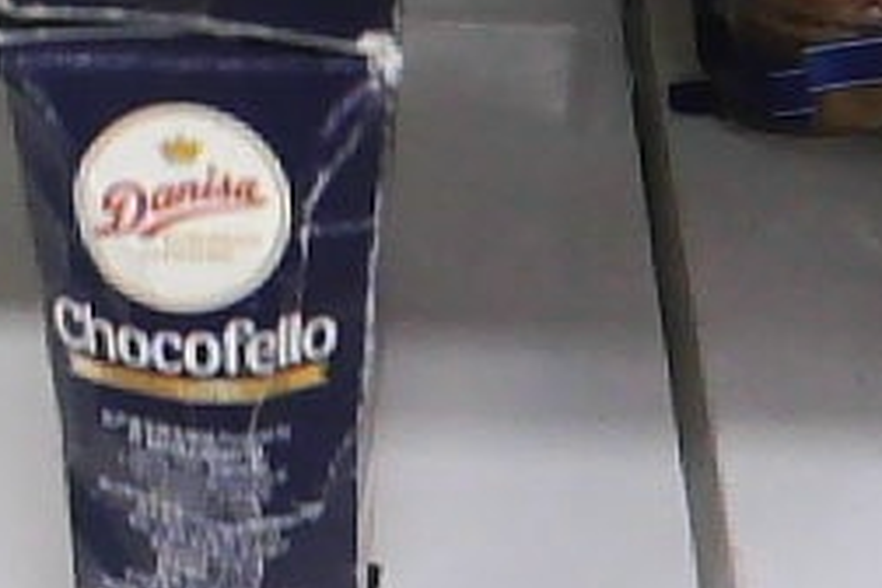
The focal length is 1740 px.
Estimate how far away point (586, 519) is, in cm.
30.0
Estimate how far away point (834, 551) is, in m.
0.29
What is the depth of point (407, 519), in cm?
30.0
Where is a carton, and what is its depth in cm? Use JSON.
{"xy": [190, 43], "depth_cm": 17.6}
